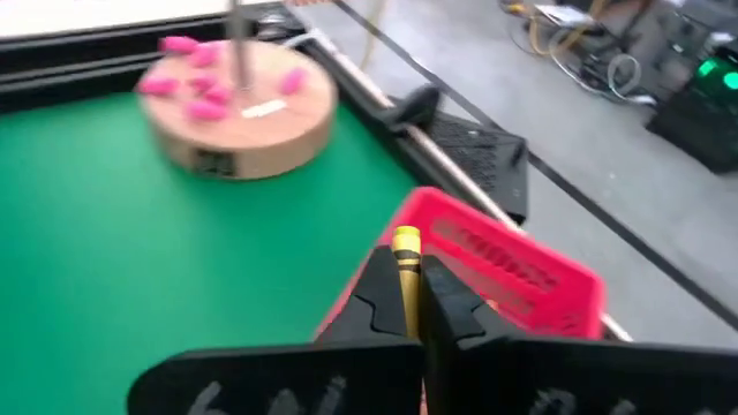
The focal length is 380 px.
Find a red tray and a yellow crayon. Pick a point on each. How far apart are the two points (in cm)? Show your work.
Red tray: pixel (506, 271), depth ≈ 22.0 cm
Yellow crayon: pixel (405, 249), depth ≈ 10.3 cm
Offset in the image plane ≈ 7.5 cm
Depth offset = 22.0 - 10.3 = 11.7 cm
Distance = √(offset in the image plane² + depth offset²) = √(7.5² + 11.7²) = 13.9 cm
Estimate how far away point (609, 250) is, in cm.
136.9
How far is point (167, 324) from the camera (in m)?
0.212
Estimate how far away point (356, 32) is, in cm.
206.3
